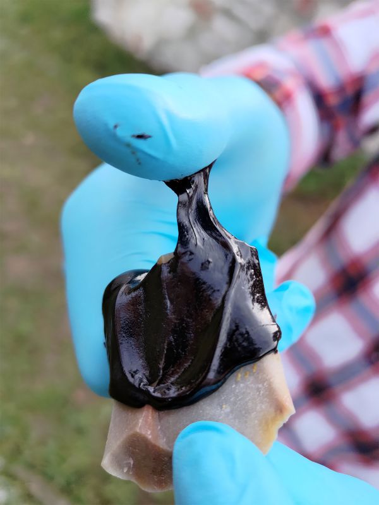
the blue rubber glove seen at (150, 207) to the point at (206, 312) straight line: 0.05 m
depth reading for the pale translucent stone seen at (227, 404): 0.17 m
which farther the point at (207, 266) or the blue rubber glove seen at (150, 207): the blue rubber glove seen at (150, 207)
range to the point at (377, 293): 0.24 m
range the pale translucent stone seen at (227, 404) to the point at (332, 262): 0.09 m
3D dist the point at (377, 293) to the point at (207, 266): 0.09 m
